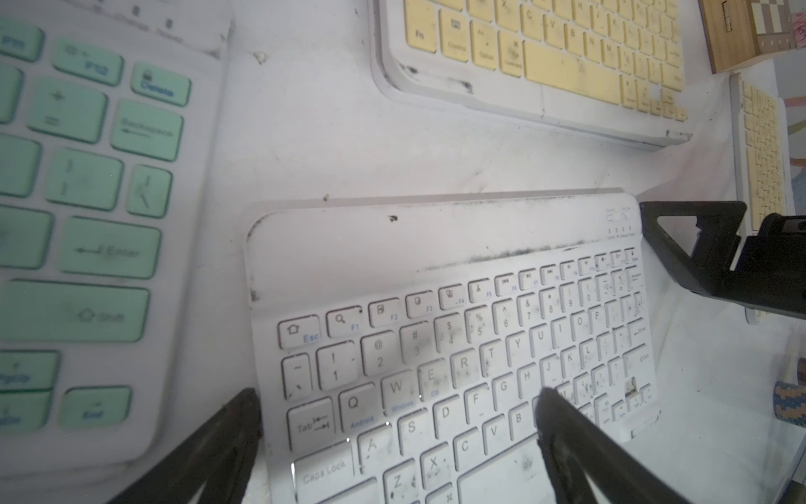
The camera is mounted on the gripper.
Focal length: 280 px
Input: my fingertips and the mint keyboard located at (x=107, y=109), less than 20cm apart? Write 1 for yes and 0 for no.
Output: 1
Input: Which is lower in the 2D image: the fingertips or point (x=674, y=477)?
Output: Point (x=674, y=477).
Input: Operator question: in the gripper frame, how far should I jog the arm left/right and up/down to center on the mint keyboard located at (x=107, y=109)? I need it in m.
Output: Left by 0.085m, up by 0.084m.
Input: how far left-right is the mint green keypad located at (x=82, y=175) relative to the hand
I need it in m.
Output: Left by 0.089m.
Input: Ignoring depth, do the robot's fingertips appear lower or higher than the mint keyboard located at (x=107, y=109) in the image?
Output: Lower.
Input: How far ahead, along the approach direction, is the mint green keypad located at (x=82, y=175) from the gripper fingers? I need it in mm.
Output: Approximately 16mm.
